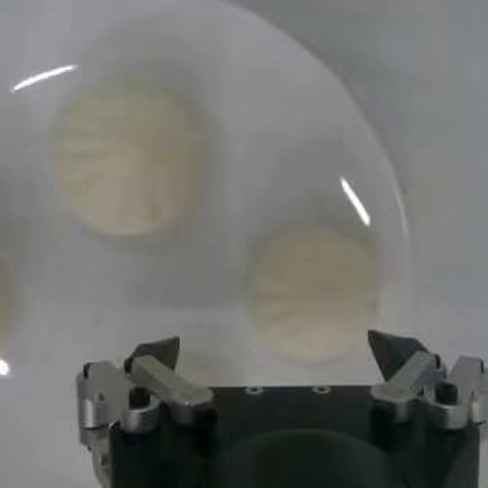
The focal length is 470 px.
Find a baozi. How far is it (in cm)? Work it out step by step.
Pixel: (316, 292)
Edge pixels: (312, 227), (312, 359)
Span in pixels = 359 − 227 = 132 px
True span ≈ 8.5 cm
Depth = focal length × true span / span in pixels = 470 × 8.5 / 132 = 30.3 cm
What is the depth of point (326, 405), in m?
0.156
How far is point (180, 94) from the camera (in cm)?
25.7
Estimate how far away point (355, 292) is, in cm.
30.3
